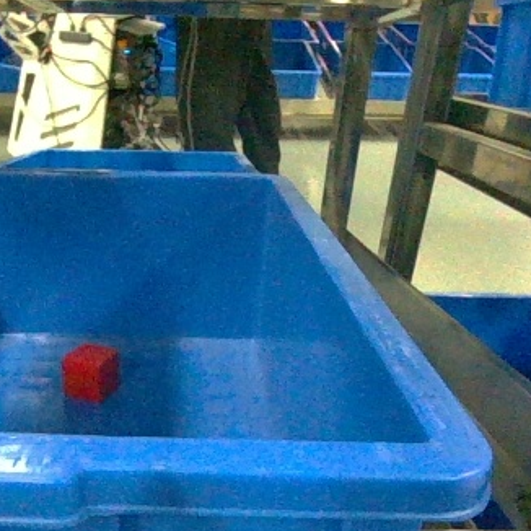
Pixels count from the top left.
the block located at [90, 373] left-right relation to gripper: Left
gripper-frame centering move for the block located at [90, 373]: Left 10 cm, down 25 cm
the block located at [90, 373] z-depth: 54 cm
